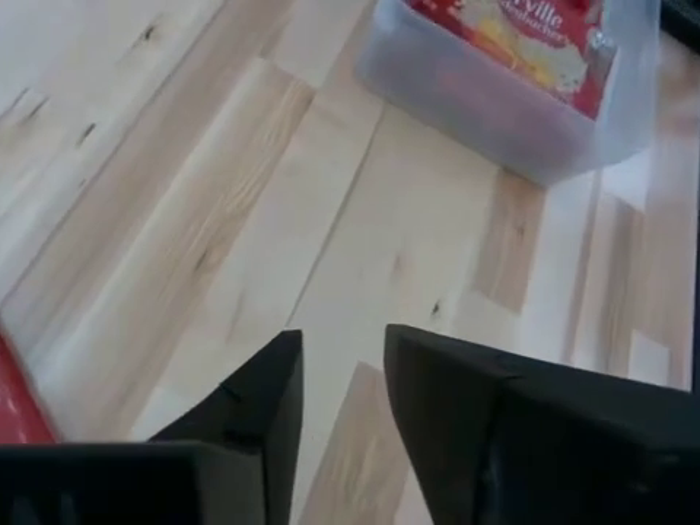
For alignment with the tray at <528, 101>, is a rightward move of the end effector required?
yes
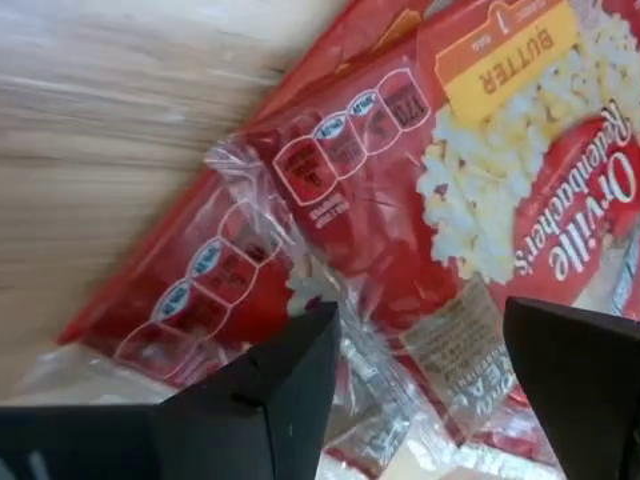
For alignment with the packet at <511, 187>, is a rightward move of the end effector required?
yes
